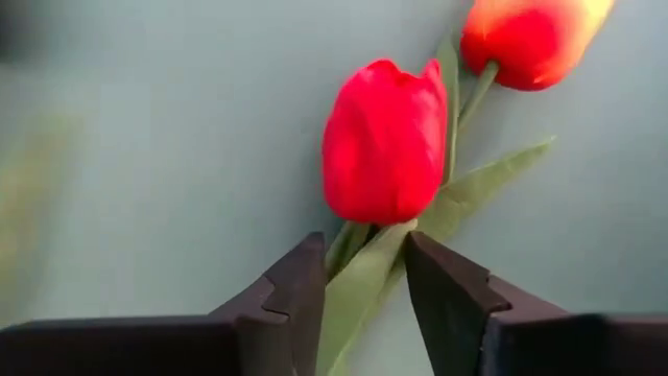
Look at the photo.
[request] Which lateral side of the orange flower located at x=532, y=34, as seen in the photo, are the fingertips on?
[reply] Left.
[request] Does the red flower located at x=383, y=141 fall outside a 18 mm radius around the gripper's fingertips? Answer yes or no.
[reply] Yes.
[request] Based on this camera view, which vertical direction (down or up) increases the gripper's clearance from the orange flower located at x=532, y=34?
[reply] Down.
